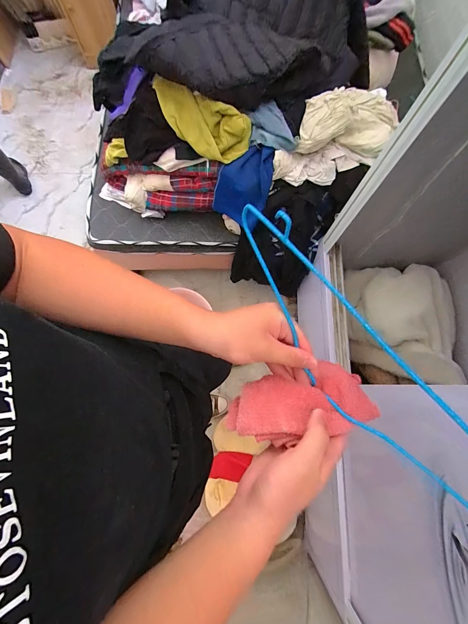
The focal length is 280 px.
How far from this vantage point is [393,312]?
1035 mm

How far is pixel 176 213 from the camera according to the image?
3.633 feet

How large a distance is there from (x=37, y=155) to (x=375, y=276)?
1.93 metres

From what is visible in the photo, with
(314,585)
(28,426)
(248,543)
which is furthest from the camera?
(314,585)

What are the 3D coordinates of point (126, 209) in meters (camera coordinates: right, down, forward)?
(-0.440, -0.419, 1.158)

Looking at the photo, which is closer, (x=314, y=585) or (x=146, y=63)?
(x=146, y=63)

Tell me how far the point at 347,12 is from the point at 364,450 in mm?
1395

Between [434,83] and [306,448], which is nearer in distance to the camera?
[306,448]

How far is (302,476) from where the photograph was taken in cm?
26.2

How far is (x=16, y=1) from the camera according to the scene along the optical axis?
156.6cm

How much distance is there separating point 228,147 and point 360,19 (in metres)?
0.55

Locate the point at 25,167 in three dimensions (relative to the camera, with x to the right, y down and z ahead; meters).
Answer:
(-1.167, -0.808, 1.594)

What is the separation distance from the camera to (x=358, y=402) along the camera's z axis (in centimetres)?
34.7

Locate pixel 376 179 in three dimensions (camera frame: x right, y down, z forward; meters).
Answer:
(0.329, -0.305, 0.658)

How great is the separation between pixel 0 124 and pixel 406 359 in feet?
7.95

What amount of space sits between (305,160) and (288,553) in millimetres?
1377

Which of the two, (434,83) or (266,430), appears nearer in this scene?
(266,430)

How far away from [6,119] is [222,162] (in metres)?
1.63

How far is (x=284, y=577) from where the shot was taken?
3.116 ft

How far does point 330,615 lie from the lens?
2.676 ft

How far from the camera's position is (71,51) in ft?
5.92

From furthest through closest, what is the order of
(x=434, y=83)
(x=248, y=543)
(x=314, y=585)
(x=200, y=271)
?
(x=200, y=271), (x=314, y=585), (x=434, y=83), (x=248, y=543)

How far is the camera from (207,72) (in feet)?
2.61
